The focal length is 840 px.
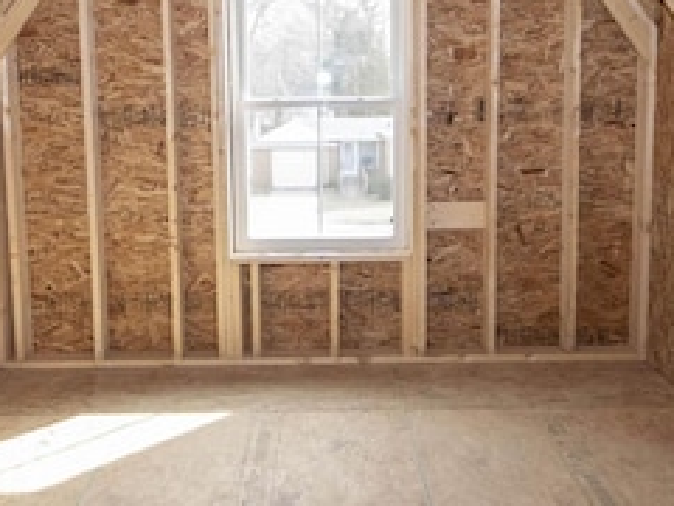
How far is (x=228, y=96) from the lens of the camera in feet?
15.8

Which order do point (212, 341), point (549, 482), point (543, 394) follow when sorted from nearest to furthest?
point (549, 482) → point (543, 394) → point (212, 341)

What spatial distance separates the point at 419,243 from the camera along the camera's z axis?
16.2 ft

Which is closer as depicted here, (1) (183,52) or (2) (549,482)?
(2) (549,482)

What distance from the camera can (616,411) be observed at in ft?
13.4

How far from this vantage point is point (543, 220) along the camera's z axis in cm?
499

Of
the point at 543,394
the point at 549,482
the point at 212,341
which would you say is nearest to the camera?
the point at 549,482

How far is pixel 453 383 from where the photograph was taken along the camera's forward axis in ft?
15.1

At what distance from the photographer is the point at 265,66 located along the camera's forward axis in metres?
4.81

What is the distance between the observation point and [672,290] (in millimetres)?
4515

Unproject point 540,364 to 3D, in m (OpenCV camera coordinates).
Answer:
(1.18, 0.63, 4.91)

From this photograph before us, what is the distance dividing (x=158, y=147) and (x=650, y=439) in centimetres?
304

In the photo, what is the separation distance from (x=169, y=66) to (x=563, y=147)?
232cm

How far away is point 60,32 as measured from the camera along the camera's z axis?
478 cm

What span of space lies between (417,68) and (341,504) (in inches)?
100

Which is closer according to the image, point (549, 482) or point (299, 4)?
point (549, 482)

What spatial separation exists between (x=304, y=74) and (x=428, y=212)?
3.54 ft

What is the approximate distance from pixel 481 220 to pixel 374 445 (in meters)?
1.75

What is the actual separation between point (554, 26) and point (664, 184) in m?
1.09

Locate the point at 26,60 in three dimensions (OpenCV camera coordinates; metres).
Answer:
(-1.78, -1.11, 4.80)

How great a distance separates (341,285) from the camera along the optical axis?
5.06m

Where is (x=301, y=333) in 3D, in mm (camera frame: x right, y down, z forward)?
(-210, 475, 5139)

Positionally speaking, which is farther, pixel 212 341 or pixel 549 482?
pixel 212 341
